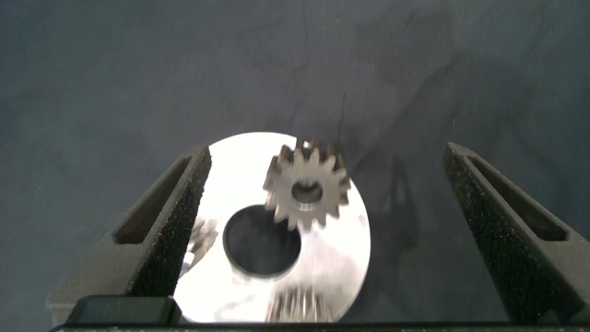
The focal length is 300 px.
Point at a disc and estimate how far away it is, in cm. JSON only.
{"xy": [222, 294], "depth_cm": 19.4}
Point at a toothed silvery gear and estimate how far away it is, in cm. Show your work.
Position in the image: (308, 181)
Endpoints: (265, 185), (349, 185)
Size in the image = 349 − 265 = 84 px
Actual size ≈ 4.1 cm
Depth = focal length × actual size / size in the image = 300 × 4.1 / 84 = 14.6 cm
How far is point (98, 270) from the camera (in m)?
0.068
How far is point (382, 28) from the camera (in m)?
0.192
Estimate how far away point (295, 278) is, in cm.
19.1
